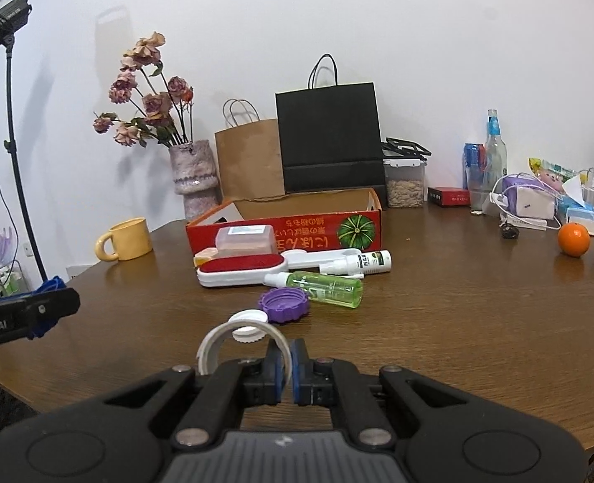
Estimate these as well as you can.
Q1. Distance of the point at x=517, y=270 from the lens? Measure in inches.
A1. 14.3 in

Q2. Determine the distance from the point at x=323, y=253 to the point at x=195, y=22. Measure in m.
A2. 0.891 m

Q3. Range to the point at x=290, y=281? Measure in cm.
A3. 36.7 cm

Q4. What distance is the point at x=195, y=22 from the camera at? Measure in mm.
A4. 788 mm

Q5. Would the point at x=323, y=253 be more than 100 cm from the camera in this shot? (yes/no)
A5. no

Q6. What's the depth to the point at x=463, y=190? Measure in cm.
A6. 72.4 cm

